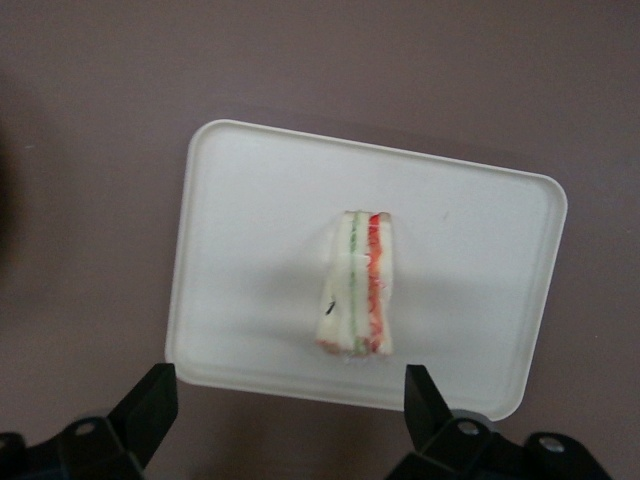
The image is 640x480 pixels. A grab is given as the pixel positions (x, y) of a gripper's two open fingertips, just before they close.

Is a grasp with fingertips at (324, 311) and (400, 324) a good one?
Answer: Yes

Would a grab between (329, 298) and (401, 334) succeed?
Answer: Yes

